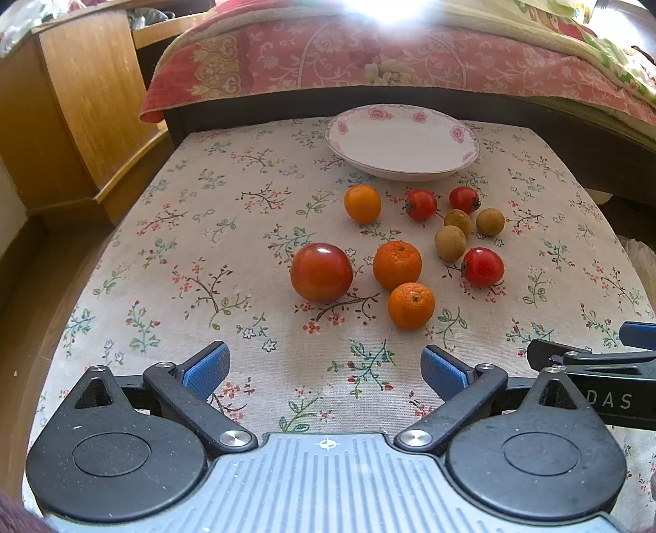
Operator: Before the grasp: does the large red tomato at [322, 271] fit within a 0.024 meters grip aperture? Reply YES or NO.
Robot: NO
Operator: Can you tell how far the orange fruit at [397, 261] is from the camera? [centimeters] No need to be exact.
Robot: 21 centimeters
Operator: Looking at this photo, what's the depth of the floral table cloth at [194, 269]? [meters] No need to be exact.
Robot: 0.25 meters
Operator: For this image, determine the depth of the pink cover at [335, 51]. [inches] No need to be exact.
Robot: 14 inches
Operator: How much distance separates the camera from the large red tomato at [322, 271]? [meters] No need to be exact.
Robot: 0.20 meters
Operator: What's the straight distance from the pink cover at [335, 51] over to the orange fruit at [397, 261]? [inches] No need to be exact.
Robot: 14 inches
